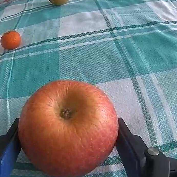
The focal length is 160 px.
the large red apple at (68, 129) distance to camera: 8.5 centimetres
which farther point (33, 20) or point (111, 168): point (33, 20)
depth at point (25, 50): 21.3 centimetres
